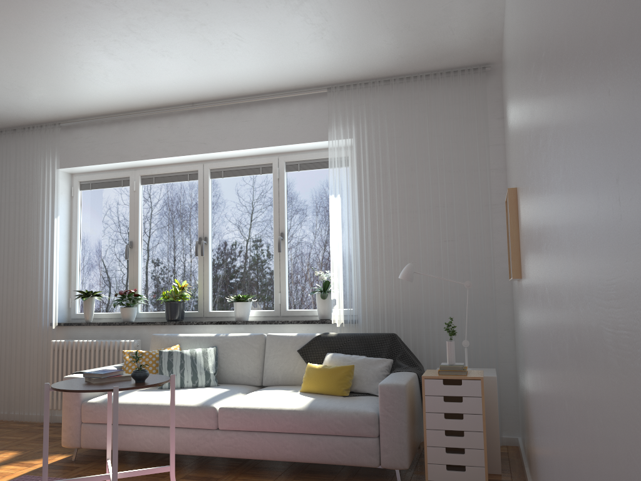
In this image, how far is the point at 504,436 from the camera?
412 cm

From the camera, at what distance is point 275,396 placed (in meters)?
3.73

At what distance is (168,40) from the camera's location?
384 centimetres

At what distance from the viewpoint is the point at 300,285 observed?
16.2 feet

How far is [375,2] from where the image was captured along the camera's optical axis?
11.2 feet

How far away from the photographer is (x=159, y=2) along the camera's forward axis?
11.0ft

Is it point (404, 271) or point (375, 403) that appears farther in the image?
point (404, 271)

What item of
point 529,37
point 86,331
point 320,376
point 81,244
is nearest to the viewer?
point 529,37

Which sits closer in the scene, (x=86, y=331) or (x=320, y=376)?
(x=320, y=376)

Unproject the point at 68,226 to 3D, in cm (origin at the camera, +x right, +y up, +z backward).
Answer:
(-256, 24, -564)

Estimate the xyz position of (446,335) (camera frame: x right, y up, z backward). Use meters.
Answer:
(0.97, -0.65, -4.25)

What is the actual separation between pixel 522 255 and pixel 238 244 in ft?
9.35

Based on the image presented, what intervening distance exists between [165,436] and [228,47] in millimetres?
2717

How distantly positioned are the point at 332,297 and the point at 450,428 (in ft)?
5.32

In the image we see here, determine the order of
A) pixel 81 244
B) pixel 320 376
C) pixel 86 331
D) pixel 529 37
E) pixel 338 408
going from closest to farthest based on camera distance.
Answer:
pixel 529 37 < pixel 338 408 < pixel 320 376 < pixel 86 331 < pixel 81 244

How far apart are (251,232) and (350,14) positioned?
2.24 m

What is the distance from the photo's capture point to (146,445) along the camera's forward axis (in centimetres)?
370

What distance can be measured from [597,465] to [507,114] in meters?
3.12

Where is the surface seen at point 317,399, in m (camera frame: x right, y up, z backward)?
(-0.02, -0.96, -3.59)

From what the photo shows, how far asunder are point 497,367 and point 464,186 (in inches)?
54.4

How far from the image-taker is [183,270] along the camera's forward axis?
5298mm

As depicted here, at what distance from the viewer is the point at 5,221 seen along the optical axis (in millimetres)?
5521

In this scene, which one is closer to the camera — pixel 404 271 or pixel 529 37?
pixel 529 37
